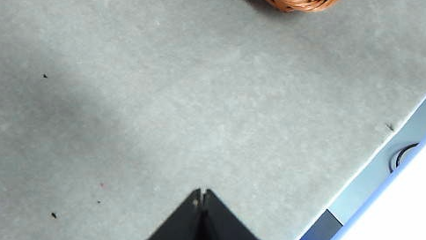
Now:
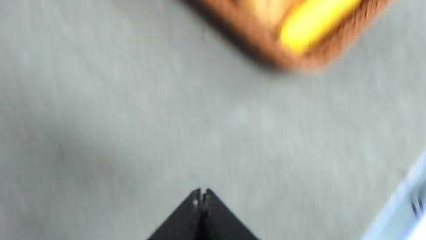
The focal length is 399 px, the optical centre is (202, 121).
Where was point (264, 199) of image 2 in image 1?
[250, 141]
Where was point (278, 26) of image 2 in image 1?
out of view
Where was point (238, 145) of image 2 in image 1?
[228, 85]
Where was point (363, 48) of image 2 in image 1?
out of view
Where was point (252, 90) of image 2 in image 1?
[247, 31]
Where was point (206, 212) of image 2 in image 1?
on the gripper
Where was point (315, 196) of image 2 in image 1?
[301, 141]
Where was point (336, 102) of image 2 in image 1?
[332, 51]
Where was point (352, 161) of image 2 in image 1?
[342, 109]
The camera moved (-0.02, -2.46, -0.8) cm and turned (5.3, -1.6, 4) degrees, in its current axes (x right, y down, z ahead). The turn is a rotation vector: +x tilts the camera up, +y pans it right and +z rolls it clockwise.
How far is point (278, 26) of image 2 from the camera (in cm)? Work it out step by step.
Match in image 1: out of view, so can't triangulate
Estimated depth ≈ 41.8 cm
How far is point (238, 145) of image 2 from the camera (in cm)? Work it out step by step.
Match in image 1: (228, 85)
Lens distortion: small
With the camera's turn undone = (228, 85) rotated by (-5.3, 1.6, -4) degrees = (238, 120)
Parallax in y = 120 - 145 = -25 px
Pixels from centre = 120 - 121 = -1 px
Depth = (focal length × move down - pixels from centre × move ahead) / parallax = (399 × (-2.46) - (-1) × (-0.8)) / (-25) = (-981.54 - 0.8) / (-25) = -982.34 / (-25) = 39.3 cm
